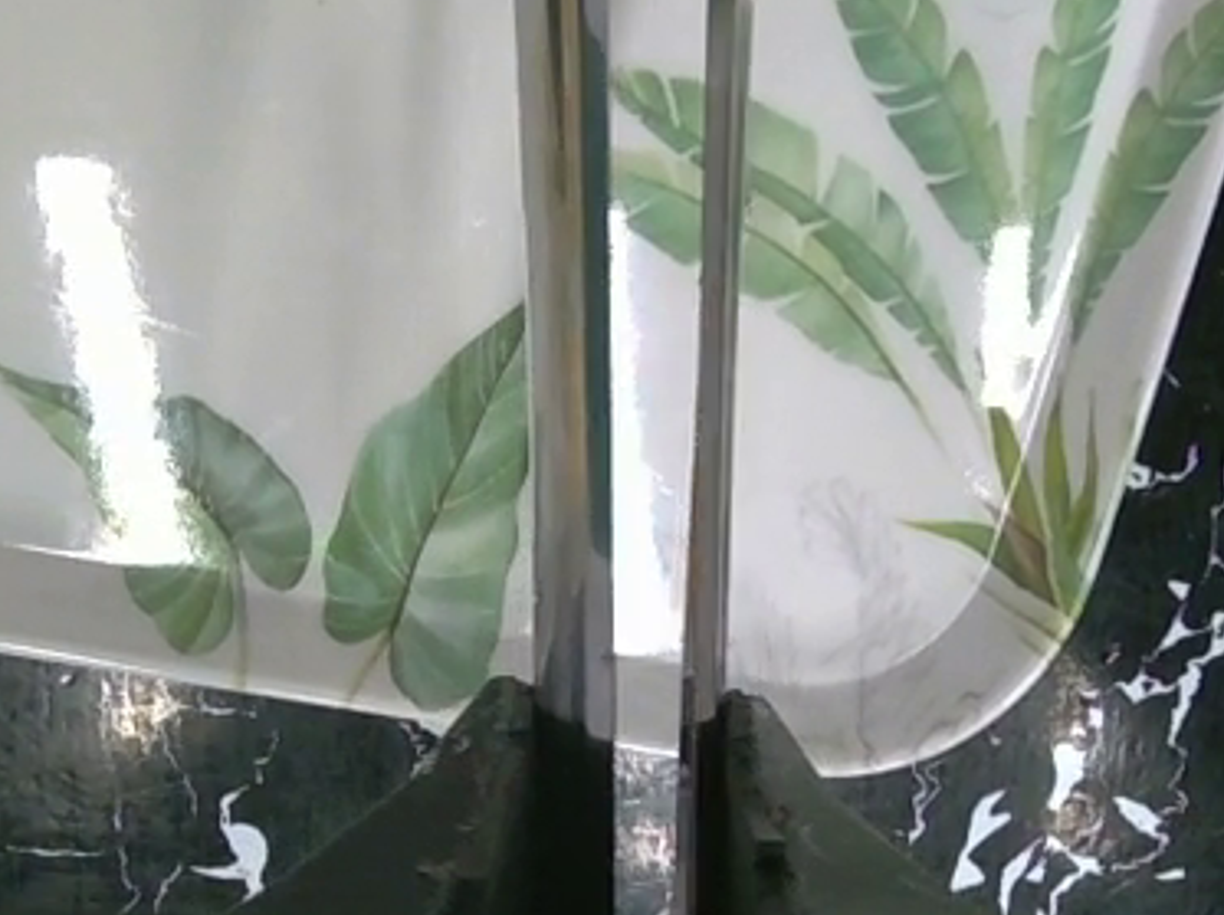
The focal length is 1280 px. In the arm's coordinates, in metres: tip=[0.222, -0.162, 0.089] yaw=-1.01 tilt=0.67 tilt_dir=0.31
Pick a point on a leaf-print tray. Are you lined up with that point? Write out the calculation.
Leaf-print tray: pixel (57, 93)
Where the gripper would land if lowered straight down: (564, 567)
Gap right in the image ≈ -0.075 m
Gap up in the image ≈ 0.074 m
Image right, in the arm's axes = (cos(yaw), sin(yaw)) = (cos(-1.01), sin(-1.01)) = (0.532, -0.847)
Image up, in the arm's axes = (-sin(yaw), cos(yaw)) = (0.847, 0.532)
Move = gap right × image right + gap up × image up = -0.075 × (0.532, -0.847) + 0.074 × (0.847, 0.532) = (0.023, 0.103) m
Goal = tip + move = (0.222, -0.162) + (0.023, 0.103) = (0.245, -0.059) m
Length of the move = √(0.023² + 0.103²) = 0.106 m
Lined up (within 0.02 m)? 0.106 ≥ 0.02, so no
